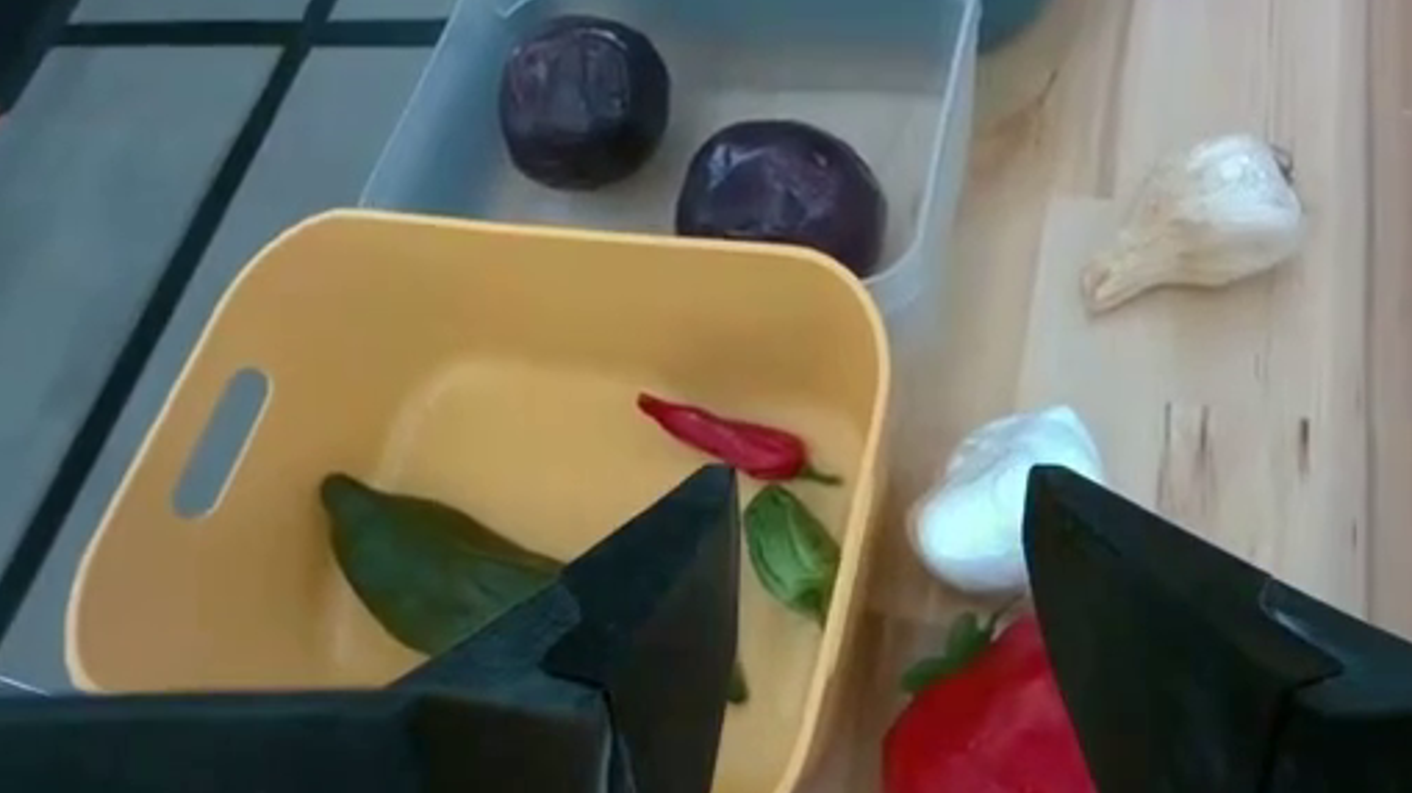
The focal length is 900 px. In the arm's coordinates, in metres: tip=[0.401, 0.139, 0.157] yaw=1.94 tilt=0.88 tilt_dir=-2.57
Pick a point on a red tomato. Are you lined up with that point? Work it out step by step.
Red tomato: pixel (1000, 747)
Where the gripper would land if it went straight down: (960, 669)
Error right in the picture ≈ 0.007 m
Error up in the picture ≈ -0.017 m
Picture right, in the arm's axes = (cos(yaw), sin(yaw)) = (cos(1.94), sin(1.94)) = (-0.361, 0.933)
Picture up, in the arm's axes = (-sin(yaw), cos(yaw)) = (-0.933, -0.361)
Move = error right * picture right + error up * picture up = 0.007 * (-0.361, 0.933) + (-0.017) * (-0.933, -0.361) = (0.013, 0.013) m
New position = tip + move = (0.401, 0.139) + (0.013, 0.013) = (0.414, 0.152) m
Length of the move = sqrt(0.013^2 + 0.013^2) = 0.018 m
Lined up (within 0.02 m)? 0.018 < 0.02, so yes
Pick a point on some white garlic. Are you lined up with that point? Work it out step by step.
White garlic: pixel (1000, 500)
Where the gripper would land if it went straight down: (960, 669)
Error right in the picture ≈ 0.014 m
Error up in the picture ≈ 0.038 m
Picture right, in the arm's axes = (cos(yaw), sin(yaw)) = (cos(1.94), sin(1.94)) = (-0.361, 0.933)
Picture up, in the arm's axes = (-sin(yaw), cos(yaw)) = (-0.933, -0.361)
Move = error right * picture right + error up * picture up = 0.014 * (-0.361, 0.933) + 0.038 * (-0.933, -0.361) = (-0.041, -0.001) m
New position = tip + move = (0.401, 0.139) + (-0.041, -0.001) = (0.360, 0.138) m
Length of the move = sqrt((-0.041)^2 + (-0.001)^2) = 0.041 m
Lined up (within 0.02 m)? 0.041 >= 0.02, so no
